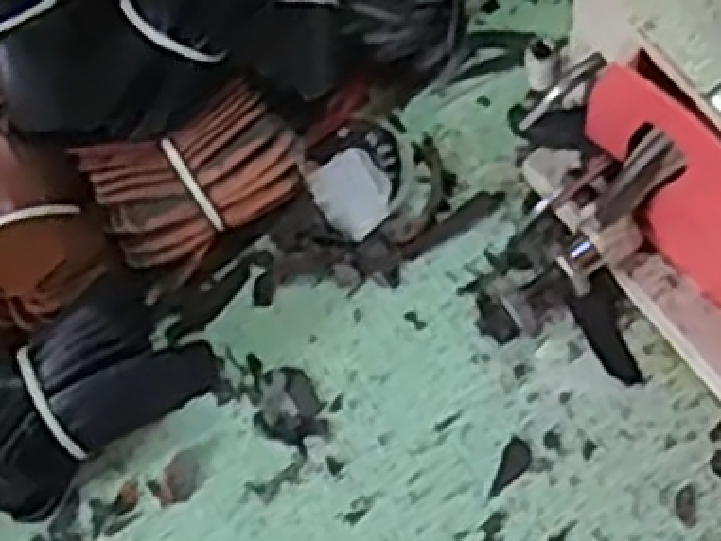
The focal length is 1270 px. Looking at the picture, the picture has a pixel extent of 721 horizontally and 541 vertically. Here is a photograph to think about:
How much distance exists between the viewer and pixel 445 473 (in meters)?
0.48

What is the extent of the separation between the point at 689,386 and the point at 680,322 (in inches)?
1.09

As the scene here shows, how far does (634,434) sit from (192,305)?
18.1cm

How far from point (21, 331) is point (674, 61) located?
0.887 ft

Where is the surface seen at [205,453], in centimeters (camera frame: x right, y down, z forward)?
(-5.9, 7.0, 49.7)

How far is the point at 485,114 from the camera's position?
0.53m

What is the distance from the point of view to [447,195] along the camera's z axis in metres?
0.52

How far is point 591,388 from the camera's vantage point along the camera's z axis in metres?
0.49

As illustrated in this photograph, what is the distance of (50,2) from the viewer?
1.617 feet

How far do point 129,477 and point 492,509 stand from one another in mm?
139

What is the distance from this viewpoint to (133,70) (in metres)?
0.47

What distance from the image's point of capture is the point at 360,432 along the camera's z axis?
1.618 ft

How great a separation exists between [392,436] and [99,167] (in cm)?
15.3

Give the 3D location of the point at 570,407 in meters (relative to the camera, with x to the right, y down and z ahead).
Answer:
(0.081, 0.053, 0.487)

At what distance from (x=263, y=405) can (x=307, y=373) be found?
2.1cm

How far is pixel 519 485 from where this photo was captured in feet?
1.58

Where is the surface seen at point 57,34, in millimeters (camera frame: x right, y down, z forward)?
(-116, -91, 492)

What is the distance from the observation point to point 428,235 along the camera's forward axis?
1.687 ft
